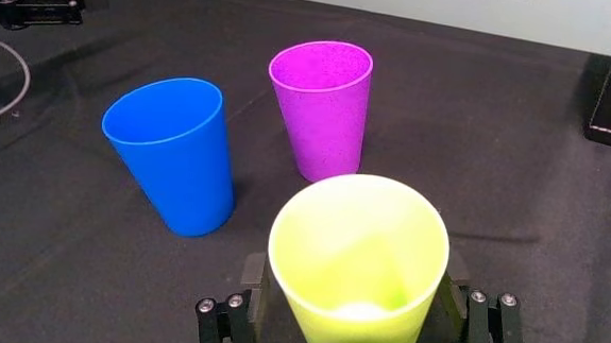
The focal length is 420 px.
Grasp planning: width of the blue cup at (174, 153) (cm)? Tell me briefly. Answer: Measured across, the blue cup at (174, 153) comes to 5.7 centimeters.
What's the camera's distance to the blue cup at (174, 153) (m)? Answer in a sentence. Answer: The blue cup at (174, 153) appears at a camera distance of 0.210 meters.
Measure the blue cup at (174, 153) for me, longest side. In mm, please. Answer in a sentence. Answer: The longest side of the blue cup at (174, 153) is approximately 94 millimeters.
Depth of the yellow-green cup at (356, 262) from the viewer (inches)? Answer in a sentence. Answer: The z-distance from the camera to the yellow-green cup at (356, 262) is 7.2 inches.
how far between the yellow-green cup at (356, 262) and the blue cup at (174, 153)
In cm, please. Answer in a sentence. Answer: The vector from the yellow-green cup at (356, 262) to the blue cup at (174, 153) has a length of 10.4 centimeters.
